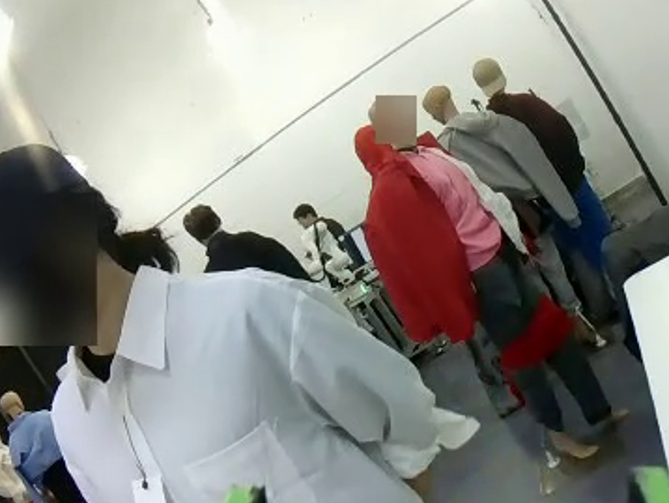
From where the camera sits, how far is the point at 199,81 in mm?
6067

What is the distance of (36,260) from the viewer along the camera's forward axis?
75.6 centimetres

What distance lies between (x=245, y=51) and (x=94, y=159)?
188.9 centimetres

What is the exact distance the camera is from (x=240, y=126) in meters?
6.085

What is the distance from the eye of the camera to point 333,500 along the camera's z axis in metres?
0.770

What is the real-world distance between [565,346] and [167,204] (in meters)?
4.707

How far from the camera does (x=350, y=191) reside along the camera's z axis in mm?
5978

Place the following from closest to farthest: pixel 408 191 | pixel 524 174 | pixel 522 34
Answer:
pixel 408 191 → pixel 524 174 → pixel 522 34

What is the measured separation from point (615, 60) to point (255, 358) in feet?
10.953

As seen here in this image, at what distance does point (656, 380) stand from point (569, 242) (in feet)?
7.896

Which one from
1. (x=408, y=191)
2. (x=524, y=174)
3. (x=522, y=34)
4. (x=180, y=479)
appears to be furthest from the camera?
(x=522, y=34)

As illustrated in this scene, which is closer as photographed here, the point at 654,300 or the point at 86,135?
the point at 654,300

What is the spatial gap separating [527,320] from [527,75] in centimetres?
364.5

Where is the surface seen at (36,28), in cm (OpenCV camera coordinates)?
(-309.5, -228.9, 623.5)

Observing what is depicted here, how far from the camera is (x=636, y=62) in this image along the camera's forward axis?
3.391 m

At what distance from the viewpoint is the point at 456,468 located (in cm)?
320.1

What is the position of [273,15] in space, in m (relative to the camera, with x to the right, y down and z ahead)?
(-0.579, -2.111, 5.805)

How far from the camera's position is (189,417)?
78.5 cm

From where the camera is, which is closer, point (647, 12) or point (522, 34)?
point (647, 12)

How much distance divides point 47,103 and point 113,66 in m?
0.863

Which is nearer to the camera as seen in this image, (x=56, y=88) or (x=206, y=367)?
(x=206, y=367)

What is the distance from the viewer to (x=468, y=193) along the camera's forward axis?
2464 mm

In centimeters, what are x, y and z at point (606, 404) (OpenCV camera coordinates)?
(111.5, 62.9, 256.5)
